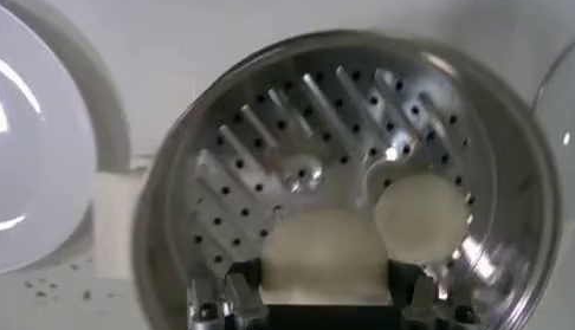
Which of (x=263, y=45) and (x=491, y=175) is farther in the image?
(x=263, y=45)

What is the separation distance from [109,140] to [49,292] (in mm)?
222

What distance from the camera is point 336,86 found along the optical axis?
0.299m

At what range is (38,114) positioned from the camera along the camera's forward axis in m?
0.426

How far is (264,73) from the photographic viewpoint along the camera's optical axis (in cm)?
29.3

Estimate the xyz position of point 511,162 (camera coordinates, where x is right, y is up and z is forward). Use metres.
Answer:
(0.174, 0.002, 0.295)

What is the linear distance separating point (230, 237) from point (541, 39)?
0.413m

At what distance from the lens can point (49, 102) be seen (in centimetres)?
41.9

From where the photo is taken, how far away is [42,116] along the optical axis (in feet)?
1.399

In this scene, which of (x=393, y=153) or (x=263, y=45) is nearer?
(x=393, y=153)

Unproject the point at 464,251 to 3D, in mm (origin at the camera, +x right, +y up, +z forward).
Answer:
(160, -78, 344)

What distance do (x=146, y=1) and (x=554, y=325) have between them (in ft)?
2.297

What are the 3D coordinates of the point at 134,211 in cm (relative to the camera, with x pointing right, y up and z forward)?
(-9.5, -2.9, 24.7)

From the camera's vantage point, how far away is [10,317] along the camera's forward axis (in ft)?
1.672

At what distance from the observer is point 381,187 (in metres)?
0.325

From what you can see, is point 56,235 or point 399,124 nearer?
point 399,124

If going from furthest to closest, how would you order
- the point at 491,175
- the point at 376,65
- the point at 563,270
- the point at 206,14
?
1. the point at 563,270
2. the point at 206,14
3. the point at 491,175
4. the point at 376,65

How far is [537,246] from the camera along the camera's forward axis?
11.14 inches

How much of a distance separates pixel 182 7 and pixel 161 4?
2.1 cm

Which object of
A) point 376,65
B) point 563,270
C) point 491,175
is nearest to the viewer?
point 376,65

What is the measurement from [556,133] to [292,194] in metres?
0.366

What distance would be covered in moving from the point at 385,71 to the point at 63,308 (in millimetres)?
493

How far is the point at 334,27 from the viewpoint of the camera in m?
0.426
